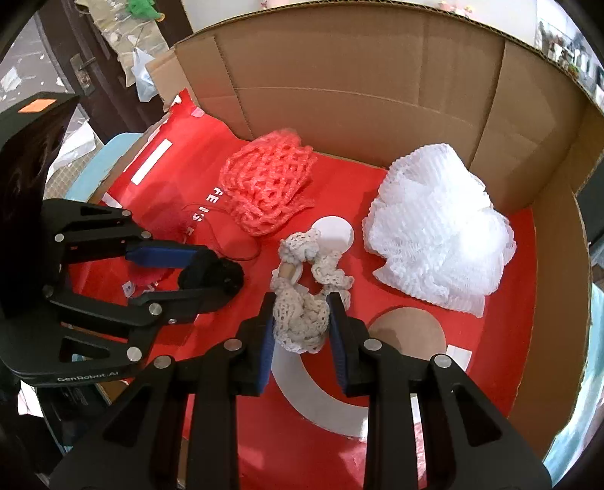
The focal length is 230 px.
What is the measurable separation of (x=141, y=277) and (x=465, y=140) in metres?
0.261

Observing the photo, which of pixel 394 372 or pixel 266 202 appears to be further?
pixel 266 202

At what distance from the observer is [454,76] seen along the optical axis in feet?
0.289

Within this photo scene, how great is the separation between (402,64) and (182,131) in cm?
22.2

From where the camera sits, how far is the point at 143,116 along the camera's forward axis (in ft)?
3.073

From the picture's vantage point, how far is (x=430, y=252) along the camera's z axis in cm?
9.8

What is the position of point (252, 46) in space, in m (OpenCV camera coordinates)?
(-0.038, -0.154, 0.130)

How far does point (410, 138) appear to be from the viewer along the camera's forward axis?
14.7 cm

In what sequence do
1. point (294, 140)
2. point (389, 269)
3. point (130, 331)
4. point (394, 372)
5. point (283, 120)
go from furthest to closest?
1. point (283, 120)
2. point (294, 140)
3. point (389, 269)
4. point (130, 331)
5. point (394, 372)

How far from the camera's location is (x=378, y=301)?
138 mm

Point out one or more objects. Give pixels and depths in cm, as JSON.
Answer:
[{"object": "cream crochet scrunchie", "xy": [302, 302], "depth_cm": 10.5}]

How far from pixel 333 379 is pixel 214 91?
26.7 centimetres

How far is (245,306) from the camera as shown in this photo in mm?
149

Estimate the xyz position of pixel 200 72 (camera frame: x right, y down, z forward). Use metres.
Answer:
(-0.101, -0.172, 0.171)

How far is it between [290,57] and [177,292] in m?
0.174

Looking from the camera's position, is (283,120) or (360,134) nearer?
(360,134)

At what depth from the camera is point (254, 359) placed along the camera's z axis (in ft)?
0.240

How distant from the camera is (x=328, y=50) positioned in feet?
0.376
